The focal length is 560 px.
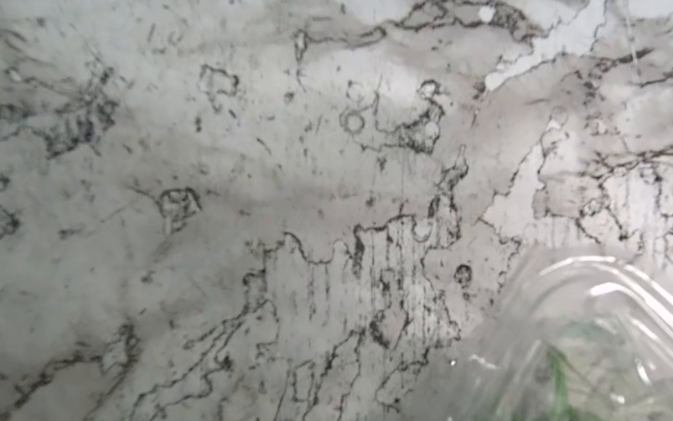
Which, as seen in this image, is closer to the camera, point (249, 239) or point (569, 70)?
point (249, 239)

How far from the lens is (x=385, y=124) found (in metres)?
0.136

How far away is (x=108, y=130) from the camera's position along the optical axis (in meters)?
0.123

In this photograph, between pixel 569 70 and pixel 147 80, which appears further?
pixel 569 70

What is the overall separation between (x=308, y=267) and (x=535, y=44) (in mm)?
80

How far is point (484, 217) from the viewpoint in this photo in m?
0.141

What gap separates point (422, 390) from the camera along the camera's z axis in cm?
13.5

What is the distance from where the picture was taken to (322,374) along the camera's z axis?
0.129m

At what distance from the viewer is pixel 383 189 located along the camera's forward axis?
5.33 inches

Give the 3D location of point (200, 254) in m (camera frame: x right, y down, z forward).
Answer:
(-0.029, 0.010, 0.125)

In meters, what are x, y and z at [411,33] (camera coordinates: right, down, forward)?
(0.019, -0.040, 0.139)

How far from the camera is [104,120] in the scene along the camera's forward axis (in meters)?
0.123

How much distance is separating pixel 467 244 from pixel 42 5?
0.342 ft

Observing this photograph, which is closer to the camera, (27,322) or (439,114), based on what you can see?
(27,322)

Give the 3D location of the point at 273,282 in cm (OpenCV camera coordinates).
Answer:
(-1.3, 1.6, 12.8)

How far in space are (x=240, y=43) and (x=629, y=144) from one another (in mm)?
106

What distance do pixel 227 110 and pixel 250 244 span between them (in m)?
0.028

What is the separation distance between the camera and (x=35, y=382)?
117mm

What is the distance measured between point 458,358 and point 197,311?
64mm

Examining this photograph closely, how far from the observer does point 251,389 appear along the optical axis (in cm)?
12.6

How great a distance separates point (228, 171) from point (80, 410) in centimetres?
5.6
